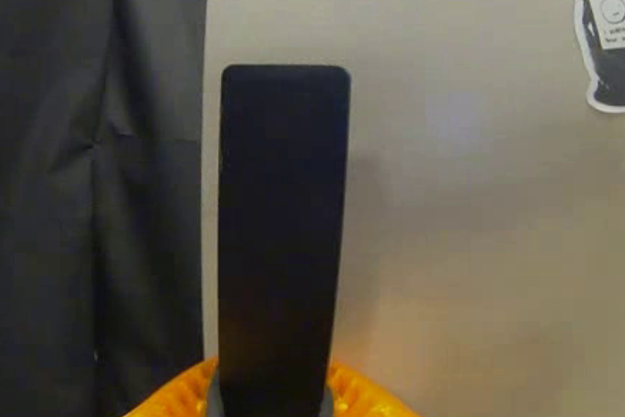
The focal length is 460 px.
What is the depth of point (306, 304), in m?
0.11
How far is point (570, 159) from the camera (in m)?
0.12
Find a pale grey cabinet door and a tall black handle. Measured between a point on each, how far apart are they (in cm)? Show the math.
Pale grey cabinet door: pixel (522, 207), depth ≈ 13.2 cm
Tall black handle: pixel (281, 263), depth ≈ 11.4 cm
Gap across the image ≈ 8.0 cm
Depth gap = 13.2 − 11.4 = 1.8 cm
Straight-line distance = √(gap across the image² + depth gap²) = √(8.0² + 1.8²) = 8.2 cm
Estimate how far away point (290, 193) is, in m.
0.11
